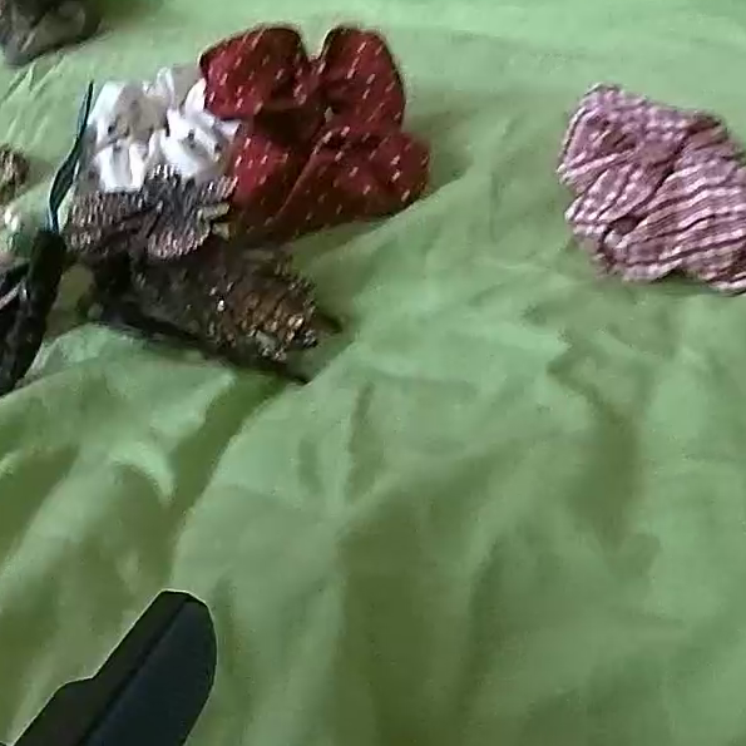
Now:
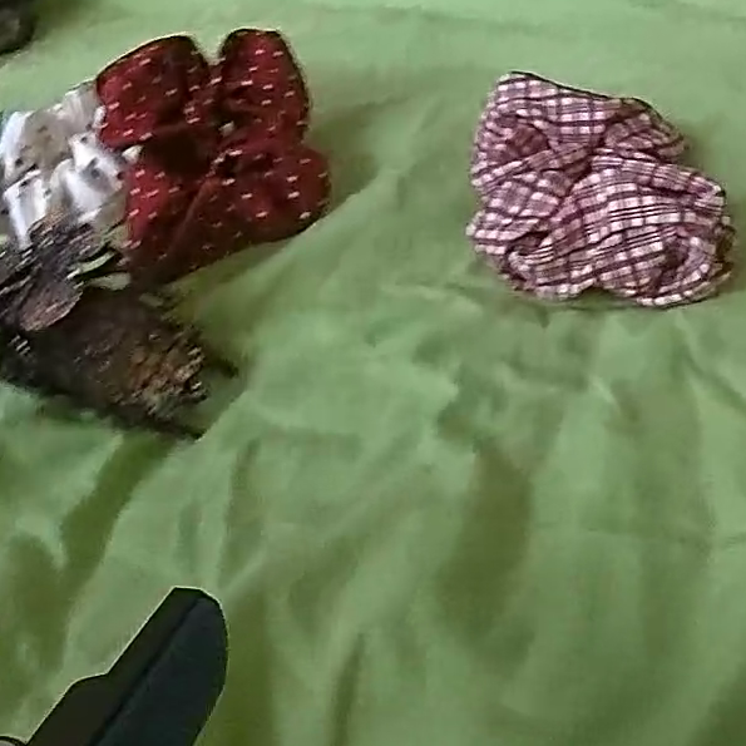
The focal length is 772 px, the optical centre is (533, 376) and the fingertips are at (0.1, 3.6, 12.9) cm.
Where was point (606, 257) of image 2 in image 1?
[694, 240]
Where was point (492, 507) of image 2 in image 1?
[606, 441]
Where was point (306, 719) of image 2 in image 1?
[452, 614]
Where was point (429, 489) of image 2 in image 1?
[549, 425]
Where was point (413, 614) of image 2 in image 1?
[546, 526]
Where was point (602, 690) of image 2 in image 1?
[722, 589]
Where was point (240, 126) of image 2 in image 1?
[339, 112]
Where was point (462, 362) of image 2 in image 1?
[566, 325]
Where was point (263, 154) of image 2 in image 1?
[370, 135]
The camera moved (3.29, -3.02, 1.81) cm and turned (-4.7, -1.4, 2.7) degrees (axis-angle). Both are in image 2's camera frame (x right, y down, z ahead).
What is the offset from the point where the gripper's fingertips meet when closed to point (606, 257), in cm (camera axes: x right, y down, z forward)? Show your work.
Match in image 1: (694, 240)
Lens distortion: small
Without the rotation = (694, 240) rotated by (4.7, 1.4, -2.7) degrees = (709, 165)
Disparity in x = 709 − 606 = 103 px
Pixels from centre = 709 − 533 = 176 px
Depth = (focal length × move right − pixels from centre × move ahead) / disparity = (772 × 3.29 − 176 × 1.81) / 103 = (2539.88 − 318.56) / 103 = 2221.32 / 103 = 21.6 cm
Right of the camera = (x − centre x) × depth / focal length = (606 − 533) × 21.6 / 772 = 2.0 cm
Down from the camera = (y − centre y) × depth / focal length = (257 − 376) × 21.6 / 772 = -3.3 cm
Offset = (right, down, depth) − fingertips = (2.0, -3.3, 21.6) − (0.1, 3.6, 12.9) = (1.9, -6.9, 8.7) cm
Would the fingertips close on that exact spot? no
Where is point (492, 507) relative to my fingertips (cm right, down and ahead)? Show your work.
Match in image 1: (606, 441)
Lens distortion: small
Without the rotation = (606, 441) rotated by (4.7, 1.4, -2.7) degrees = (626, 374)
Disparity in x = 626 − 492 = 134 px
Pixels from centre = 626 − 533 = 93 px
Depth = (focal length × move right − pixels from centre × move ahead) / disparity = (772 × 3.29 − 93 × 1.81) / 134 = (2539.88 − 168.33) / 134 = 2371.55 / 134 = 17.7 cm
Right of the camera = (x − centre x) × depth / focal length = (492 − 533) × 17.7 / 772 = -0.9 cm
Down from the camera = (y − centre y) × depth / focal length = (507 − 376) × 17.7 / 772 = 3.0 cm
Offset = (right, down, depth) − fingertips = (-0.9, 3.0, 17.7) − (0.1, 3.6, 12.9) = (-1.0, -0.6, 4.8) cm
Would the fingertips close on that exact spot? no
